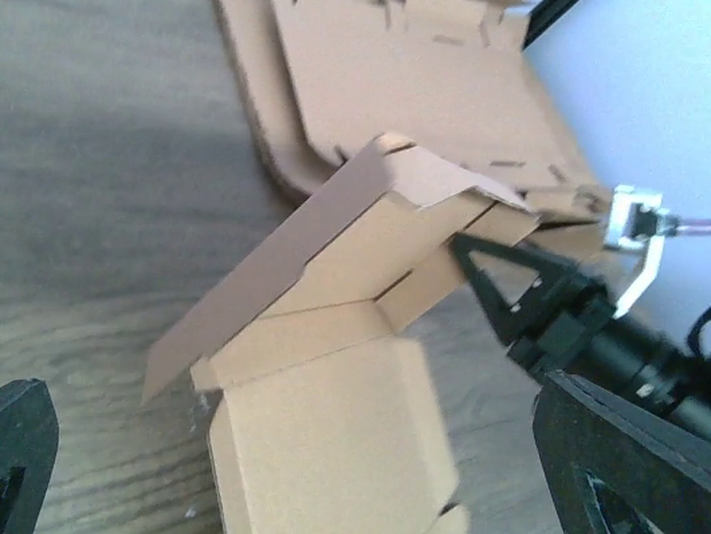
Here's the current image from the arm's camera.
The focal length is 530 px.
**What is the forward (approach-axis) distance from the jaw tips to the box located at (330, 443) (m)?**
0.132 m

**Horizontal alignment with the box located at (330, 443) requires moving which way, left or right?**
Right

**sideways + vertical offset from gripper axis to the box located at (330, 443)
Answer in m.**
Right by 0.020 m, down by 0.157 m

